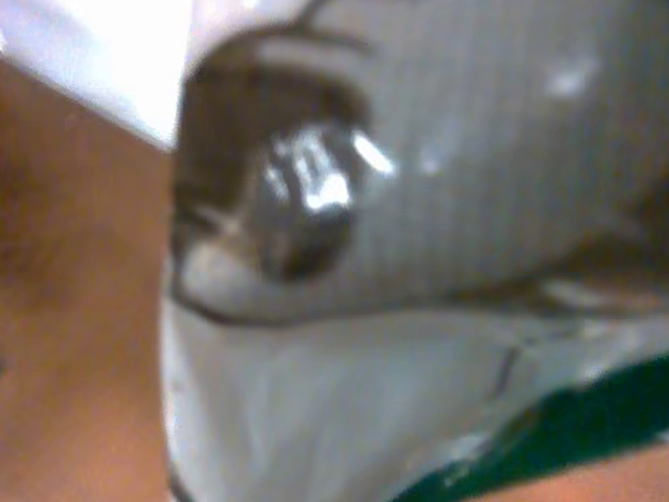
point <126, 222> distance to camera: 59.8cm
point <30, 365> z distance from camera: 46.5cm
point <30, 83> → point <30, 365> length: 50.8cm
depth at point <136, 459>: 7.7cm
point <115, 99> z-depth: 66.3cm
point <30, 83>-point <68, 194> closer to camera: point <68, 194>
